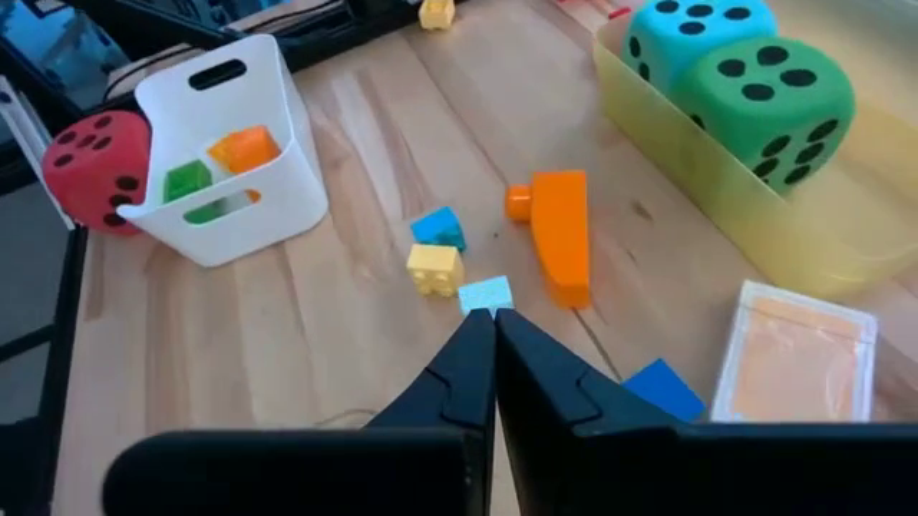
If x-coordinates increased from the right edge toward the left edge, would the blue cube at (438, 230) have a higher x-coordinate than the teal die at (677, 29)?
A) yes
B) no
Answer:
A) yes
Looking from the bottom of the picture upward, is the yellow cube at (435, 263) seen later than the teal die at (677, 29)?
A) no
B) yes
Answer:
A) no
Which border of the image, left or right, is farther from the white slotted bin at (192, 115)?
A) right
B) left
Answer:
A) right
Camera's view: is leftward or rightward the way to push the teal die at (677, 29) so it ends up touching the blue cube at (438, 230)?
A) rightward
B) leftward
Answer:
B) leftward
